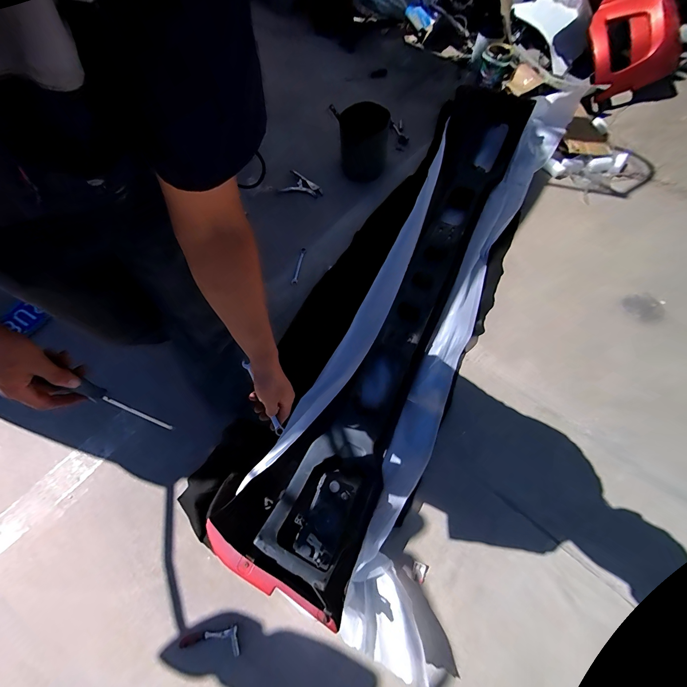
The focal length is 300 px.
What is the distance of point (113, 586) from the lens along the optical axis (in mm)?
804

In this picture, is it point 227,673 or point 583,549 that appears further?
point 583,549

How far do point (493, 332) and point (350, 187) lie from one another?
975 millimetres

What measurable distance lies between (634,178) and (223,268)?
1.74 metres

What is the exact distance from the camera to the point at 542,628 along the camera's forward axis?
0.76m

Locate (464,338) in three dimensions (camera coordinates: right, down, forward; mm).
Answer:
(433, -18, 1058)

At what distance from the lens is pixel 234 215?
342mm

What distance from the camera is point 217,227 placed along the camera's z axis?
33.6 centimetres

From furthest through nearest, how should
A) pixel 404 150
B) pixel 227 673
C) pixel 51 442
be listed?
pixel 404 150
pixel 51 442
pixel 227 673

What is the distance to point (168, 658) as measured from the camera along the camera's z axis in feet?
2.44

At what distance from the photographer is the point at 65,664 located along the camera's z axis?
75.0cm

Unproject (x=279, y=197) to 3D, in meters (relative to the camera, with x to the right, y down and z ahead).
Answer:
(-0.294, -0.672, 1.367)

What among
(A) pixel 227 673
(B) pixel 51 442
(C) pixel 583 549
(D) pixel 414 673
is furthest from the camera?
(B) pixel 51 442

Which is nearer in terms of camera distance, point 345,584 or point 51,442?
point 345,584

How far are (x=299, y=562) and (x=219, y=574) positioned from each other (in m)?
0.31

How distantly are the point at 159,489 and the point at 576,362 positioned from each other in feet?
5.03

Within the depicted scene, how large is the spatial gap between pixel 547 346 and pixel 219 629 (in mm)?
1420

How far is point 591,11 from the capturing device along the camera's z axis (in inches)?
52.19

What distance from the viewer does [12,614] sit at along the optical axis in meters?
0.78

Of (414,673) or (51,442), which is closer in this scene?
(414,673)

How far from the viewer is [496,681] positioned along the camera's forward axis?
70.9cm

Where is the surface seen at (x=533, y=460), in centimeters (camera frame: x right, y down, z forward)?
(58.2, 35.9, 90.7)

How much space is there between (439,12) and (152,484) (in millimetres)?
2794
